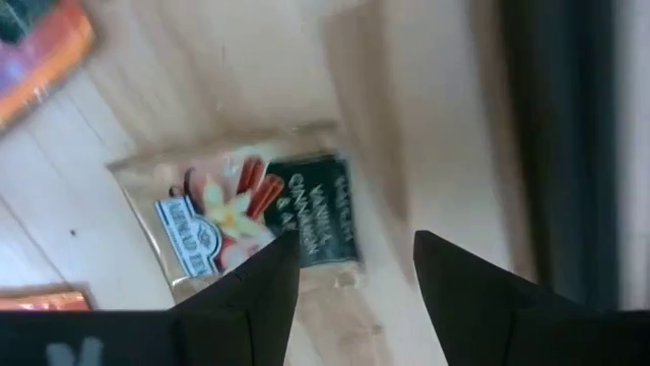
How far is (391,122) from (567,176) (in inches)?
2.24

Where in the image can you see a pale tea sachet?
(258, 212)

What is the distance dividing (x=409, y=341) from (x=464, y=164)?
8.3 centimetres

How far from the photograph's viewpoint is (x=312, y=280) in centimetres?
13.1

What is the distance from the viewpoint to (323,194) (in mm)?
115

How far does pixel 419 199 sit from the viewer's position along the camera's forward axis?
0.117 m

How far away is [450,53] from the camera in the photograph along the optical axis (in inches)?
3.85

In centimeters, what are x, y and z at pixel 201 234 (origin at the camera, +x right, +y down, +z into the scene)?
(-4.6, 1.8, 12.1)

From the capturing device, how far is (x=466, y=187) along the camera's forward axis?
4.56 inches

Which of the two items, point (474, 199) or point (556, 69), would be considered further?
point (474, 199)

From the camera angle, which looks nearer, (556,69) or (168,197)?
(556,69)

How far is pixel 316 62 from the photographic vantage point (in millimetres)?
98

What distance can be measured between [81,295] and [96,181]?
0.172 feet

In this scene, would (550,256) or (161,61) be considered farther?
(550,256)

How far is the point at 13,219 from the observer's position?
0.117 meters

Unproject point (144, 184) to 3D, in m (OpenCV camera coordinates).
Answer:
(-0.062, 0.000, 0.113)

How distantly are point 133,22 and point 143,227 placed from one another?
0.222ft

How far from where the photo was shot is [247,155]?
0.109 m
